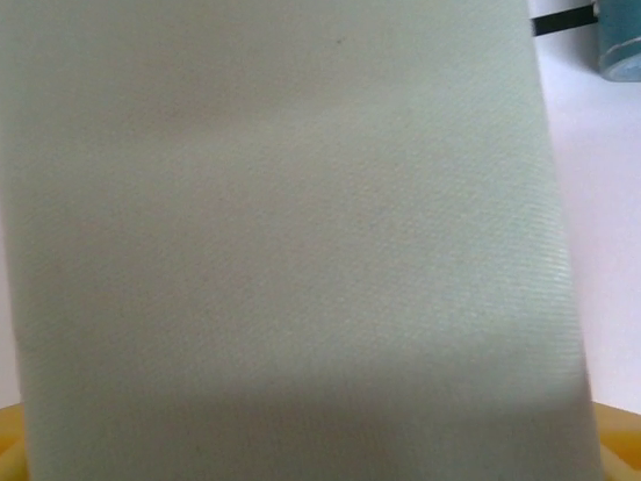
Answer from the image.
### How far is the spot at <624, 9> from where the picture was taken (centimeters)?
8.7 centimeters.

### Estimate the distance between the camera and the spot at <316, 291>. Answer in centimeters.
5.9 centimeters.

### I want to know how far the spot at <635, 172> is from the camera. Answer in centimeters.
9.8 centimeters.

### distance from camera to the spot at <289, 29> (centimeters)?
5.9 centimeters.

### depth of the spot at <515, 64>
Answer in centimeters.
5.9 centimeters.

